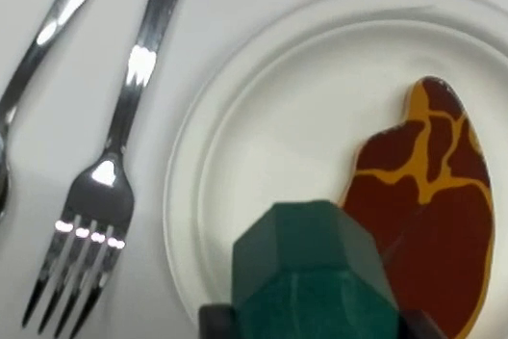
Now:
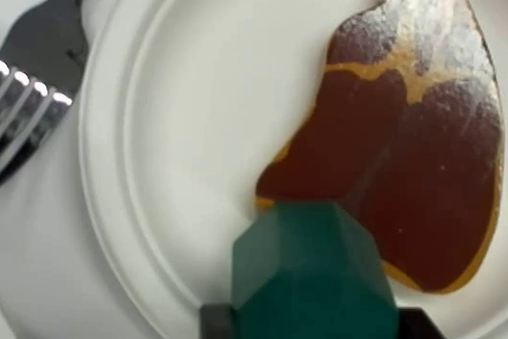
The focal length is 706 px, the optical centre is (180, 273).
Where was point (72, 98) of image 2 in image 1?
[124, 237]
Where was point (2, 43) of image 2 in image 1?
[64, 202]
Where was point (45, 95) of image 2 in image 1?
[102, 243]
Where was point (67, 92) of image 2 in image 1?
[120, 233]
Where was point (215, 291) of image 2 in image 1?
out of view
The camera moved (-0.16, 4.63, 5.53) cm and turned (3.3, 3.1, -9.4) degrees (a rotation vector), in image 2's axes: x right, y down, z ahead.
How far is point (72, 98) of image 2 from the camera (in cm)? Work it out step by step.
Match in image 1: (124, 237)
Lens distortion: small
With the camera's turn undone = (124, 237) rotated by (-3.3, -3.1, 9.4) degrees = (89, 266)
Disparity in y = 266 - 98 = 168 px
Pixels from centre = 266 - 273 = -7 px
Depth = (focal length · move down - pixels from centre · move ahead) / disparity = (706 · 4.63 - (-7) · 5.53) / 168 = (3268.78 - (-38.71)) / 168 = 3307.49 / 168 = 19.7 cm
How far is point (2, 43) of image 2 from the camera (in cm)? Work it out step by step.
Match in image 1: (64, 202)
Lens distortion: small
With the camera's turn undone = (64, 202) rotated by (-3.3, -3.1, 9.4) degrees = (35, 221)
Disparity in y = 221 - 43 = 178 px
Pixels from centre = 221 - 273 = -52 px
Depth = (focal length · move down - pixels from centre · move ahead) / disparity = (706 · 4.63 - (-52) · 5.53) / 178 = (3268.78 - (-287.56)) / 178 = 3556.34 / 178 = 20.0 cm
